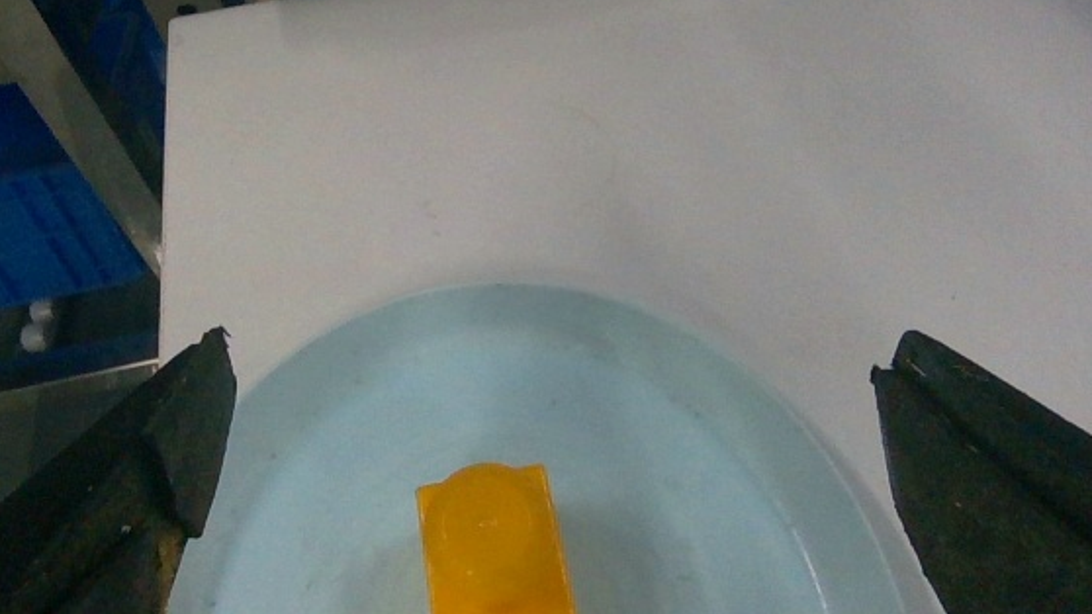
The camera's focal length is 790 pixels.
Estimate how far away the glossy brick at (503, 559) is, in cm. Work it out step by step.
Actual size ~ 2.8 cm
Edges: (426, 571), (563, 550)
Size in the image = sqrt((563 - 426)**2 + (571 - 550)**2) = 139 px
Depth = focal length * actual size / size in the image = 790 * 2.8 / 139 = 15.9 cm
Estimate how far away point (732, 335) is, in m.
0.241
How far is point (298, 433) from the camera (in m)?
0.224
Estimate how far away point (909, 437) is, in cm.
9.2
